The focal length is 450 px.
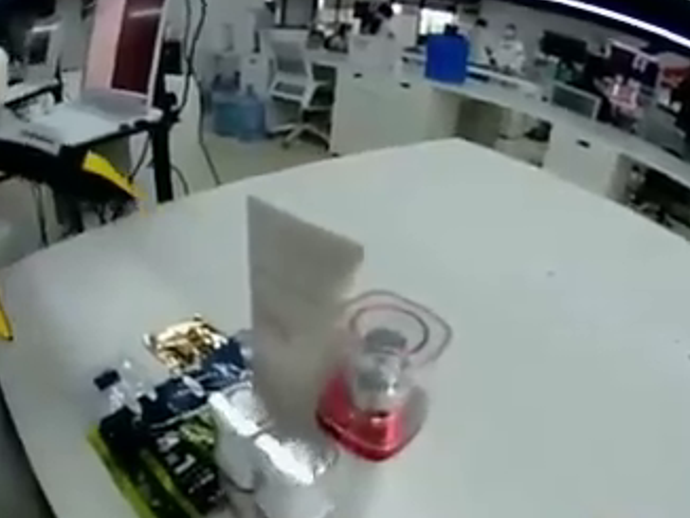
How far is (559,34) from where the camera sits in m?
4.163

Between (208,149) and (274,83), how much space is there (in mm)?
766

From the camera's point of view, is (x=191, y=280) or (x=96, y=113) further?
(x=96, y=113)

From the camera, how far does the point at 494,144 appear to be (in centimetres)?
334.1

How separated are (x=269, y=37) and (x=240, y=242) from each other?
11.064ft

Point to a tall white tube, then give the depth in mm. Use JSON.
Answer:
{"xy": [299, 303], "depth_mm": 173}

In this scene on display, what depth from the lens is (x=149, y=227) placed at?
55.9cm

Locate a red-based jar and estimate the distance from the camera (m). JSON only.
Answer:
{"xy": [377, 385], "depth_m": 0.148}

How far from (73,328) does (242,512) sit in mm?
288

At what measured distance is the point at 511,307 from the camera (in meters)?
0.469

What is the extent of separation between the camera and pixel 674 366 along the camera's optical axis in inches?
16.09

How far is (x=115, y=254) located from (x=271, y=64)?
331.1 cm

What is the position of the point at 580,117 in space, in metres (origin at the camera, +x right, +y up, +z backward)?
(1.624, 1.055, -2.694)

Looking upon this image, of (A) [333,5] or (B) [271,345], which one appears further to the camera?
(A) [333,5]

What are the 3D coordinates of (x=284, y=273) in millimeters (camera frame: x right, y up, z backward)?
(-24, -6, -174)

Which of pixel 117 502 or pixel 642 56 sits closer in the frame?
pixel 117 502

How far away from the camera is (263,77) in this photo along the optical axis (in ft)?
11.155

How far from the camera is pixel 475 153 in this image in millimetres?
1073

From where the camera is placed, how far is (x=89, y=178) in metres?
0.259
